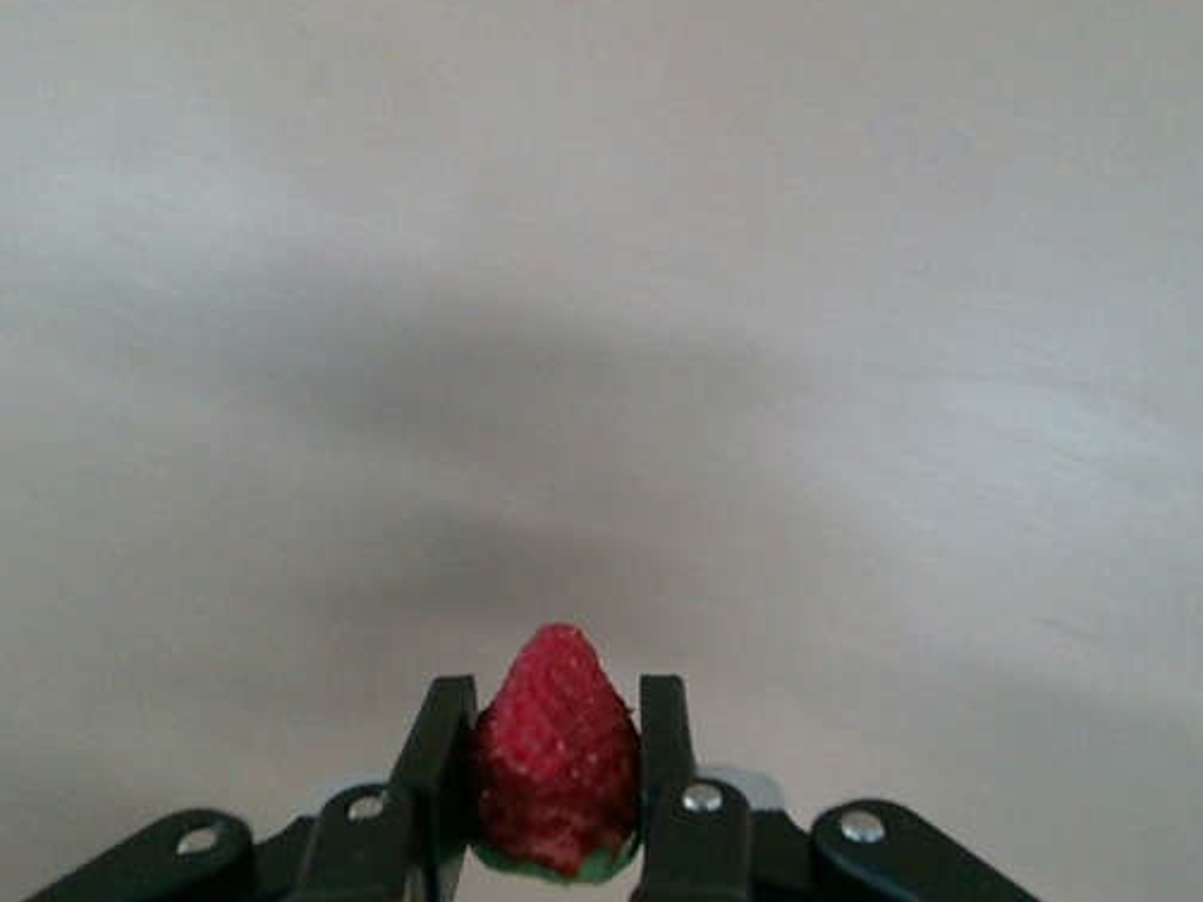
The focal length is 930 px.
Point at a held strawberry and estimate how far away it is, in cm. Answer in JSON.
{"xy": [553, 750], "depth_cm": 13.9}
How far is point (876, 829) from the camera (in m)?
0.107
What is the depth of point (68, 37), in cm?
30.0
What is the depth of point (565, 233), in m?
0.278
